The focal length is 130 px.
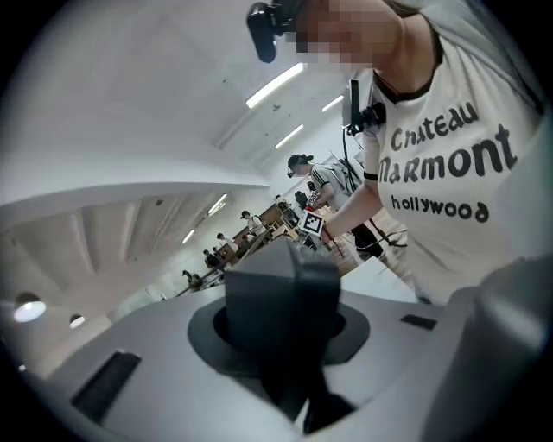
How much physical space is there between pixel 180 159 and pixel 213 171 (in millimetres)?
654

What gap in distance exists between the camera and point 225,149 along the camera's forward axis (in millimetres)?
3075

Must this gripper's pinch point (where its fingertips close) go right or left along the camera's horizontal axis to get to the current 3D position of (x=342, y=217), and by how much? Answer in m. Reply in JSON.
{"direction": "right", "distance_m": 0.216}

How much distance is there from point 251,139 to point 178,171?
8.587 feet

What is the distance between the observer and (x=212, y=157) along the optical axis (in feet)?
7.64

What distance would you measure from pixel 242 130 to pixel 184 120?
56.99 inches

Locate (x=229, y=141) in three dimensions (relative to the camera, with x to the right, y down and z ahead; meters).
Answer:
(-1.146, -1.876, 2.861)

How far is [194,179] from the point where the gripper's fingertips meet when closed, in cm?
191.2

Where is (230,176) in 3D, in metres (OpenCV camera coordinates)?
(-0.928, -0.822, 2.516)

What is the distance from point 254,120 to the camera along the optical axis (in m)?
2.76

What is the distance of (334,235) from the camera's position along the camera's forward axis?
421 mm

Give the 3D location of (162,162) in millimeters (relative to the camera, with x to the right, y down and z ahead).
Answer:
(-1344, -639, 1182)

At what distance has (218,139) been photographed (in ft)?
8.76

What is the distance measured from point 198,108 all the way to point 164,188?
1.71 metres

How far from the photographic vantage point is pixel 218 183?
201.0 centimetres

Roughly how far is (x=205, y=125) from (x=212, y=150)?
549 mm

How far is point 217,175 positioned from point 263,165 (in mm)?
2909

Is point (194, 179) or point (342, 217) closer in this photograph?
point (342, 217)

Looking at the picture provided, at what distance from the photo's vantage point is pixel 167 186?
3.894ft

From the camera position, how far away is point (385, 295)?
33.5cm

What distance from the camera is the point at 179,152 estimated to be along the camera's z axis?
1555 millimetres
